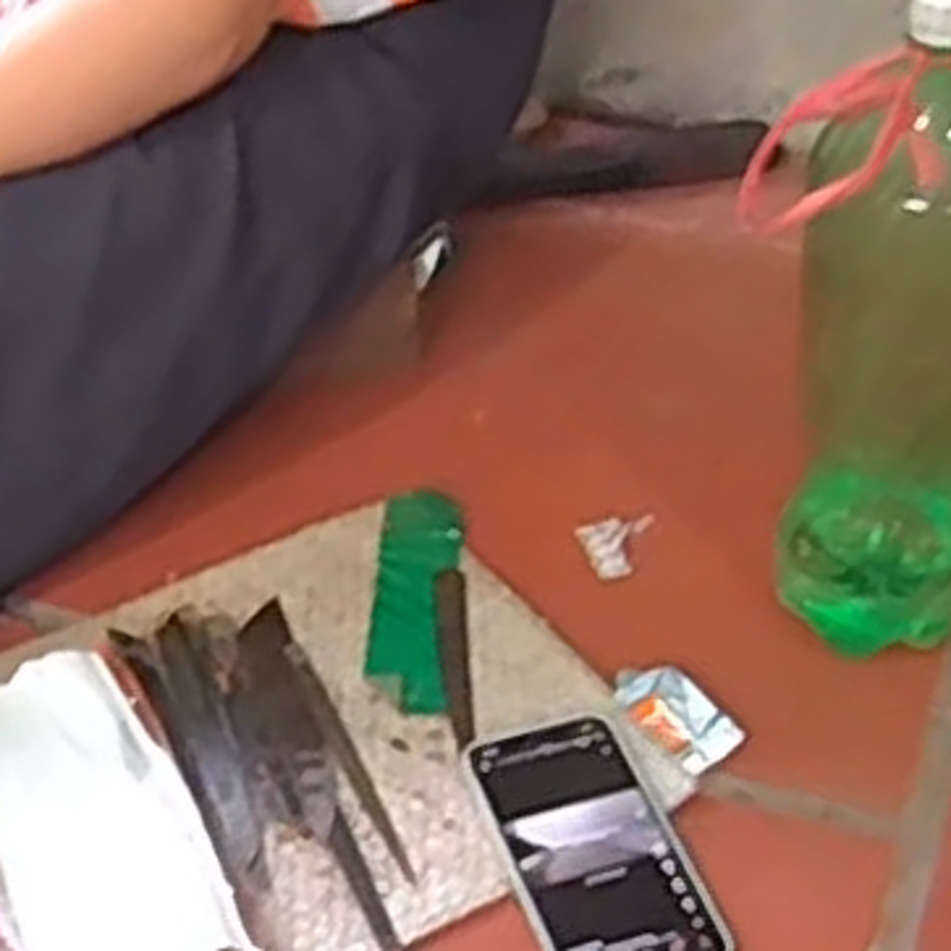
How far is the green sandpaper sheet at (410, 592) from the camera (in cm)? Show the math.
Opposite edges: (429, 491), (403, 713)
Real span: about 11.8 cm
Span in pixels = sqrt((429 - 403)^2 + (713 - 491)^2) = 224 px
Focal length: about 1670 px
Depth = focal length * real span / span in pixels = 1670 * 11.8 / 224 = 88.0 cm
